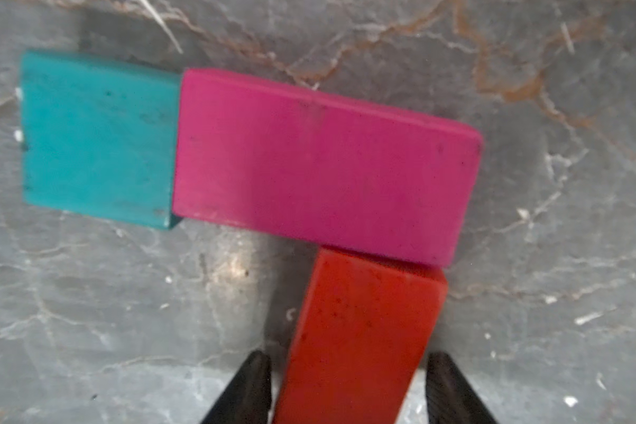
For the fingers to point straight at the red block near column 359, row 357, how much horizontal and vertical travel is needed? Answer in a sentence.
Move 0.0 cm to the right and 1.5 cm up to align with the red block near column 359, row 357.
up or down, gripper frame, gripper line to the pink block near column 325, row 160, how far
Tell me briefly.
Target offset 5.6 cm up.
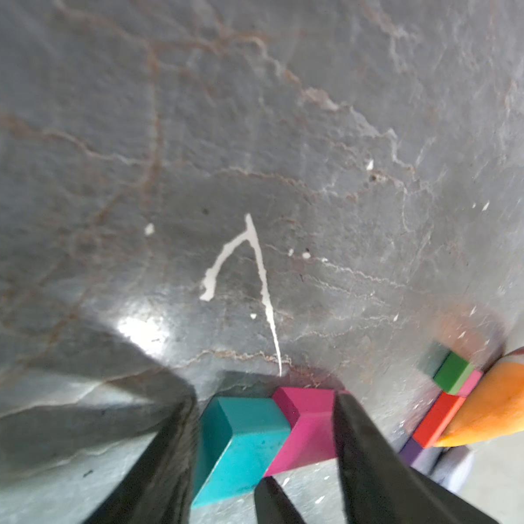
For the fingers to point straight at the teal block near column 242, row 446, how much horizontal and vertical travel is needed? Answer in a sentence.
Move 0.7 cm to the left and 0.4 cm down to align with the teal block near column 242, row 446.
